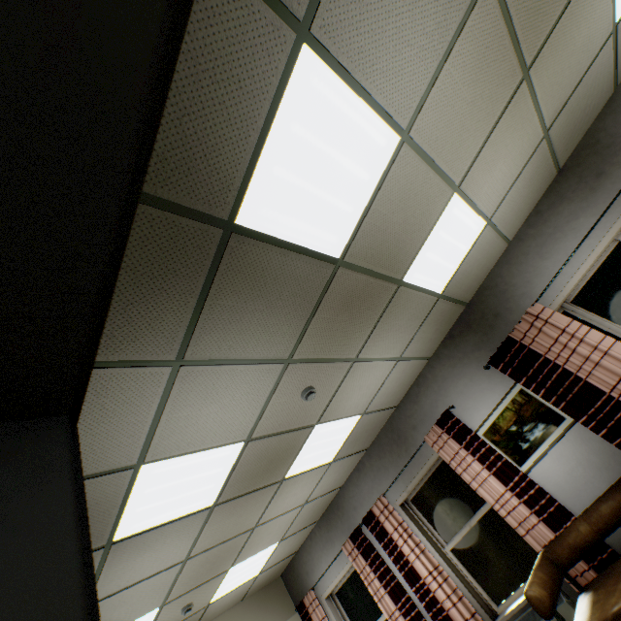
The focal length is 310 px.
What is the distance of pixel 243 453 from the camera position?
10.5 ft

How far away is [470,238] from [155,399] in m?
3.55

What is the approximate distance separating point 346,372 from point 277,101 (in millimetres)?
2749

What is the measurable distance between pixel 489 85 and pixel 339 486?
610 centimetres

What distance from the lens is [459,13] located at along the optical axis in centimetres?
193

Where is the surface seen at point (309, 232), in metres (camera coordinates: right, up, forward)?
(-0.01, 0.54, 2.17)

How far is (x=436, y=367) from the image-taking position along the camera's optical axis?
15.9 feet

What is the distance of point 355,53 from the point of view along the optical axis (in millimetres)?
1695

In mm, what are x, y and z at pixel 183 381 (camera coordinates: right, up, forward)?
(-910, -513, 2232)

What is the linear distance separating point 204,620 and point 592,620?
5.72 m

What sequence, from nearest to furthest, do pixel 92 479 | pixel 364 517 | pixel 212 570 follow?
pixel 92 479 < pixel 212 570 < pixel 364 517

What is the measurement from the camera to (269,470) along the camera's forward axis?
3756 mm

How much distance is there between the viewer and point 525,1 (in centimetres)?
219

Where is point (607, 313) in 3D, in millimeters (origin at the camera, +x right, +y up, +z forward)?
(3528, -40, 3684)

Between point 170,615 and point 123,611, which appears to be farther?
point 170,615

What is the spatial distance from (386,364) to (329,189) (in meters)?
2.67

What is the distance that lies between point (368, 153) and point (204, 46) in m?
1.15

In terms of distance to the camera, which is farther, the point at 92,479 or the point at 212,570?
the point at 212,570

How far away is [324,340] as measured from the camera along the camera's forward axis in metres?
2.97

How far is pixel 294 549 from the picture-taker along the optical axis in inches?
248

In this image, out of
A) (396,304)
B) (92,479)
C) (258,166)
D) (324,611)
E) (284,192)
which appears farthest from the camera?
(324,611)

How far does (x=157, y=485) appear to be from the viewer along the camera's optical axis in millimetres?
2686

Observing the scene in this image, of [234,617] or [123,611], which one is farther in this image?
[234,617]
